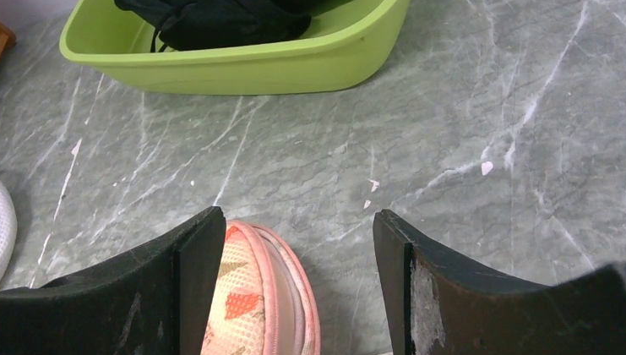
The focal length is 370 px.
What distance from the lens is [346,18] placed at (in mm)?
355

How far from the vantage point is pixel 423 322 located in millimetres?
85

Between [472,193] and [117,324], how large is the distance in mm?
230

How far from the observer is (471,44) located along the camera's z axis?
302 mm

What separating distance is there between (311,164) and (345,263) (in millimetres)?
86

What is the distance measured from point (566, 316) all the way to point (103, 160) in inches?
16.77

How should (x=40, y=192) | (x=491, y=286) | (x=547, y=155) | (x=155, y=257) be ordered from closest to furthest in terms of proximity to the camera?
(x=491, y=286) < (x=155, y=257) < (x=547, y=155) < (x=40, y=192)

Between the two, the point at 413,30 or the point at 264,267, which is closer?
the point at 264,267

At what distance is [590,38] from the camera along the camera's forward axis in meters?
0.271

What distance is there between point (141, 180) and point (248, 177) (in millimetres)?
118

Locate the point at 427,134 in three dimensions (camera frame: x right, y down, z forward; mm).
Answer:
(87, -32, 278)

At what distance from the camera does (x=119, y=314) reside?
70 mm

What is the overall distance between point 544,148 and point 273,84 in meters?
0.212

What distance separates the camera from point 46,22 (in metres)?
0.581

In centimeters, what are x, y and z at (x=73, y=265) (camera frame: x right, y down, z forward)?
(-21.9, 8.0, 33.2)

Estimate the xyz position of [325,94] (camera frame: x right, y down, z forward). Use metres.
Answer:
(0.011, -0.075, 0.327)

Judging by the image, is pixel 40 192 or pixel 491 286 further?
pixel 40 192

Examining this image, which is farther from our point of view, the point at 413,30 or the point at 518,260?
the point at 413,30

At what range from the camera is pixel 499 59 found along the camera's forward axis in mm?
287

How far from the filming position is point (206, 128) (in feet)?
1.168

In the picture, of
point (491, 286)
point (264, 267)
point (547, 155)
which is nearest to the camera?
point (491, 286)

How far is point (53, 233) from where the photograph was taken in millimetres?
358

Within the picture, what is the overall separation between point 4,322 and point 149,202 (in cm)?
31.2
